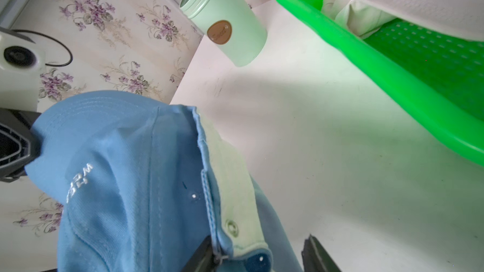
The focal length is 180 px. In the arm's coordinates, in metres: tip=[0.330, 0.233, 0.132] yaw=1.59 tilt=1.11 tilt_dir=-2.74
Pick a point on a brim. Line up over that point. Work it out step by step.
Brim: at (79, 107)
Spot straight below the gripper: (257, 245)
Offset right in the picture ≈ -0.162 m
Offset up in the picture ≈ 0.113 m
Picture right, in the arm's axes = (cos(yaw), sin(yaw)) = (cos(1.59), sin(1.59)) = (-0.019, 1.000)
Picture up, in the arm's axes = (-sin(yaw), cos(yaw)) = (-1.000, -0.019)
Move = offset right × picture right + offset up × picture up = -0.162 × (-0.019, 1.000) + 0.113 × (-1.000, -0.019) = (-0.110, -0.164) m
Target = tip + move = (0.330, 0.233) + (-0.110, -0.164) = (0.220, 0.069) m
Distance to move = √((-0.110)² + (-0.164)²) = 0.197 m
Lined up before the move (within 0.02 m)? 0.197 ≥ 0.02, so no
